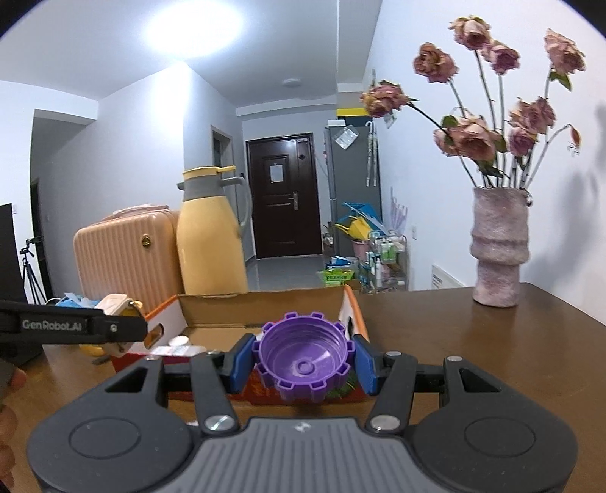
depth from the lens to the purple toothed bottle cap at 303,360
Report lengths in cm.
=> 13.6
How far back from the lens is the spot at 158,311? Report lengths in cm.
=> 43.2
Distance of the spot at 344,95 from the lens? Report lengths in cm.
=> 320.3
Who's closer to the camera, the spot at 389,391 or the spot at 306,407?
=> spot at 389,391
